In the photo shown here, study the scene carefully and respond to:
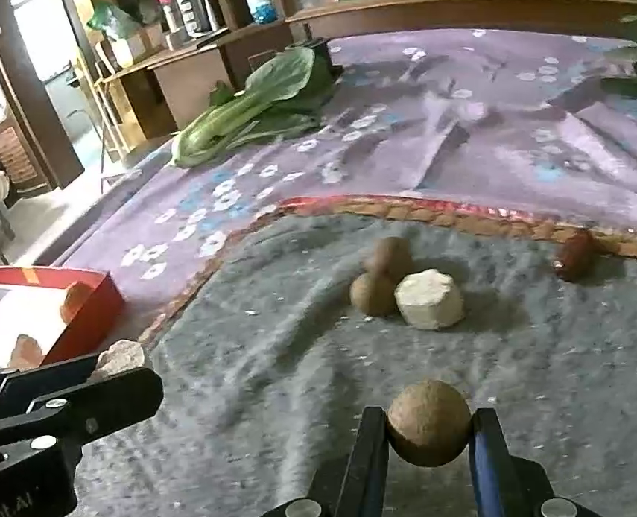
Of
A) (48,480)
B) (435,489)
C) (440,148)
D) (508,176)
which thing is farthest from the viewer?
(440,148)

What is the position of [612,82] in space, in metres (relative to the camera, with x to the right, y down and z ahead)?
(0.273, -0.184, 0.358)

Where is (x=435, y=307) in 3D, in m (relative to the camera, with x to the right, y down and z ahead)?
(0.053, 0.022, 0.203)

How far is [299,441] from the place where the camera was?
0.609 feet

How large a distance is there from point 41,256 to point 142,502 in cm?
36.5

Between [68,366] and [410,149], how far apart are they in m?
0.30

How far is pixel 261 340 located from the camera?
9.64 inches

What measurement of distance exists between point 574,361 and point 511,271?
0.207 ft

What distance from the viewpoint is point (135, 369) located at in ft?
0.51

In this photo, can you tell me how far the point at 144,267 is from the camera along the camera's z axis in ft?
1.19

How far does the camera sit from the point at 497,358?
189 mm

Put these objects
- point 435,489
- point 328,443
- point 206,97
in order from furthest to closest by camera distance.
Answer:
point 206,97, point 328,443, point 435,489

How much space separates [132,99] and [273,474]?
2.28 m

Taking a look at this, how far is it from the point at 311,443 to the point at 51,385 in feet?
0.36

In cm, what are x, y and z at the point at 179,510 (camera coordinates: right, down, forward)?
(-6.7, 10.8, 17.6)

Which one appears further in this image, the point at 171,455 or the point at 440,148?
the point at 440,148

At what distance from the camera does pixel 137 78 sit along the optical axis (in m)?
2.04

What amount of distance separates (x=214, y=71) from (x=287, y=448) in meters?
1.61

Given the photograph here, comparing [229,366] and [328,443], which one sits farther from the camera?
[229,366]

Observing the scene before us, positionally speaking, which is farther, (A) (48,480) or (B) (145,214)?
(B) (145,214)

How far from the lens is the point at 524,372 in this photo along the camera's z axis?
0.585ft

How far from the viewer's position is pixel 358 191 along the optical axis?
33.9 cm

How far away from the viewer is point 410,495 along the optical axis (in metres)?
0.15
